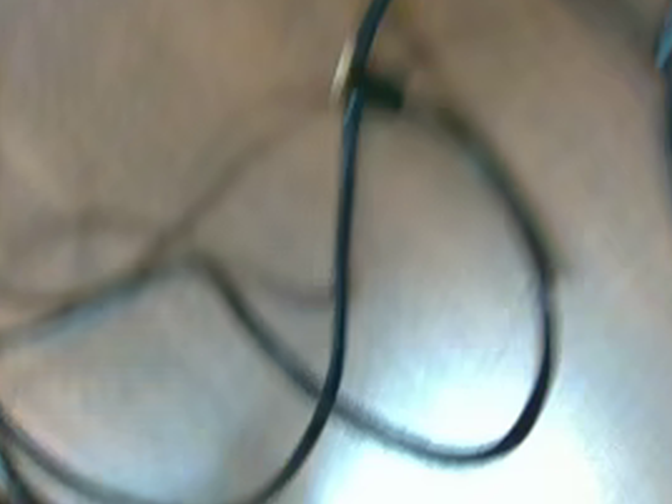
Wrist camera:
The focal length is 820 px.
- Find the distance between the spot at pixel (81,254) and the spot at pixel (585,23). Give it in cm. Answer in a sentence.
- Taking depth into account, the spot at pixel (81,254) and the spot at pixel (585,23) are 21.5 cm apart.
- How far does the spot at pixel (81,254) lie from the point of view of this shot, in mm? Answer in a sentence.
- Measured from the camera, the spot at pixel (81,254) is 337 mm away.
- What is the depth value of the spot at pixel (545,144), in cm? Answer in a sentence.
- Relative to the camera, the spot at pixel (545,144) sits at a depth of 28.5 cm.
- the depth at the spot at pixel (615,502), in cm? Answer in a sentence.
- The camera is separated from the spot at pixel (615,502) by 33.0 cm.
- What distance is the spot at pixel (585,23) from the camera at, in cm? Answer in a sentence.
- In camera coordinates, the spot at pixel (585,23) has a depth of 26.8 cm.
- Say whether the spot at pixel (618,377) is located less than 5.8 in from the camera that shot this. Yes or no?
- No.
